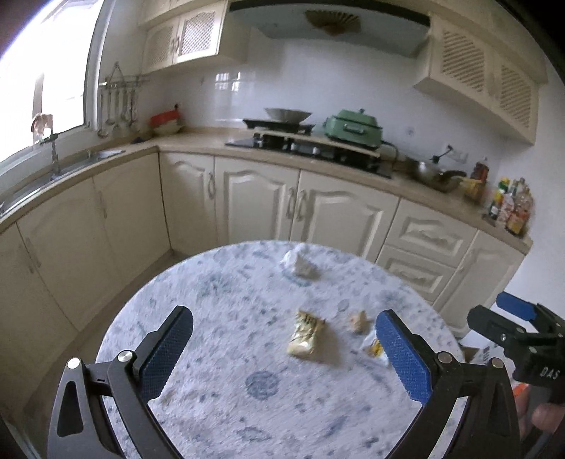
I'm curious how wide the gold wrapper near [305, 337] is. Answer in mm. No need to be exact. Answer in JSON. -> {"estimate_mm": 33}
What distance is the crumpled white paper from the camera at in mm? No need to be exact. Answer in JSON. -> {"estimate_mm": 382}
